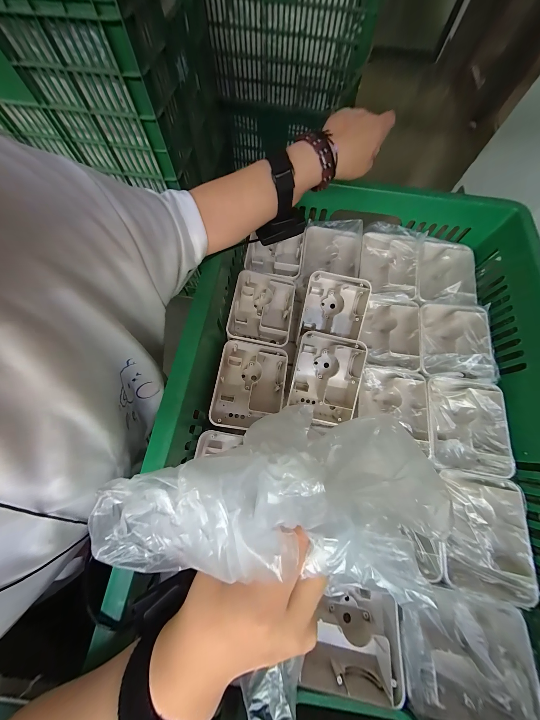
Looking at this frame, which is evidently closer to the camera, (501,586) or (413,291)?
(501,586)

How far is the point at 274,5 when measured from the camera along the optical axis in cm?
70.5

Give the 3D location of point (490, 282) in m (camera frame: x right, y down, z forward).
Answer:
(0.386, -0.136, 0.400)

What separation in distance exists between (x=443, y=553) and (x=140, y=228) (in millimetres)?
479

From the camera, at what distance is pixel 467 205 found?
370 mm

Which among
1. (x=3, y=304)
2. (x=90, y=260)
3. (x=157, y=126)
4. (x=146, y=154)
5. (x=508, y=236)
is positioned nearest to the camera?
(x=3, y=304)

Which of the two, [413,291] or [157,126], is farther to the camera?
[157,126]

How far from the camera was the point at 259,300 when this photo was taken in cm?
41.2

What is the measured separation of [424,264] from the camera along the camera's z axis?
0.432m

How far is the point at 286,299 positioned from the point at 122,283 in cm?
26.7

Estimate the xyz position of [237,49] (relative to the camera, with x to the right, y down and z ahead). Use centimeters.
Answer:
(-11.5, -110.3, 81.1)

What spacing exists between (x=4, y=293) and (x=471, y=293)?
0.564m

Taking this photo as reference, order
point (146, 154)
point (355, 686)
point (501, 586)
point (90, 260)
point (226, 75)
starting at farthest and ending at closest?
point (226, 75) → point (146, 154) → point (501, 586) → point (355, 686) → point (90, 260)

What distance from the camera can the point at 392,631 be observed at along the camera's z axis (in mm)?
254

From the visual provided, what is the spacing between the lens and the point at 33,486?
0.520ft

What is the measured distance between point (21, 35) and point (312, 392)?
2.578 feet

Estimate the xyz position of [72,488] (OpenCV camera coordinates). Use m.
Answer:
(-0.154, 0.101, 0.178)

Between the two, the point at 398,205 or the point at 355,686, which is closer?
the point at 355,686

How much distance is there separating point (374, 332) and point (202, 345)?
29.9 centimetres

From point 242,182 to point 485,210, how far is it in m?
0.395

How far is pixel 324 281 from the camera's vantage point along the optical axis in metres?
0.385

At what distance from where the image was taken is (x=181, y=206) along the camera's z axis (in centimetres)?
26.7

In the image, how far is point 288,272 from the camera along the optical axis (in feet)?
1.358
